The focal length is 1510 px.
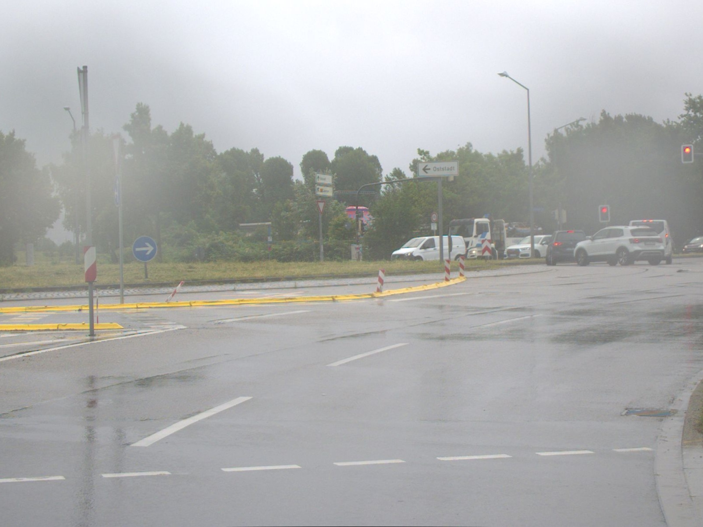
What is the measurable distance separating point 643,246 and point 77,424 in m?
40.5

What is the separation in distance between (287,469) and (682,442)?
120 inches

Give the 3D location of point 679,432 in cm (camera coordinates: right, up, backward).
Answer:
(248, -127, -1137)

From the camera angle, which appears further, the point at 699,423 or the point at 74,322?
the point at 74,322

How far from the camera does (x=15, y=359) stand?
1723 cm

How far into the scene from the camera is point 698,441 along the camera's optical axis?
10.7 meters

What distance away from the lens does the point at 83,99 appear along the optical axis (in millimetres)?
20740

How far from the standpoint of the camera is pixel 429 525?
7.79 metres

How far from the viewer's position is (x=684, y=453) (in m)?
10.5

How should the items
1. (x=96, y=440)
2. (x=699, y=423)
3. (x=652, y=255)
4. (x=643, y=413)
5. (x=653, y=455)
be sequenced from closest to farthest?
1. (x=653, y=455)
2. (x=699, y=423)
3. (x=643, y=413)
4. (x=96, y=440)
5. (x=652, y=255)

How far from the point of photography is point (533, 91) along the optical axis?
148 ft

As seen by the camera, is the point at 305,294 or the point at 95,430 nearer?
the point at 95,430

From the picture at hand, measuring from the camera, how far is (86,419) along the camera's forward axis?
20.8 metres

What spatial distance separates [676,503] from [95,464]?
43.8 feet

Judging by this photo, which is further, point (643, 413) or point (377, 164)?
point (377, 164)

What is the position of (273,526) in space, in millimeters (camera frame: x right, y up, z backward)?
(-395, -1323, -7617)

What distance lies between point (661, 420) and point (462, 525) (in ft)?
16.5

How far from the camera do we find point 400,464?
31.6ft

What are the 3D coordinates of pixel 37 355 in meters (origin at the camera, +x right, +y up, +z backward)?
(-3.72, -1.08, -17.86)

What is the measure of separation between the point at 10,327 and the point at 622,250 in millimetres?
40757

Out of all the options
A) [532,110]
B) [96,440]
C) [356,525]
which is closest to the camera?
[356,525]

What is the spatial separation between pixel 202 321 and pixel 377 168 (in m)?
22.9

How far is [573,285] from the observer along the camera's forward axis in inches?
1317
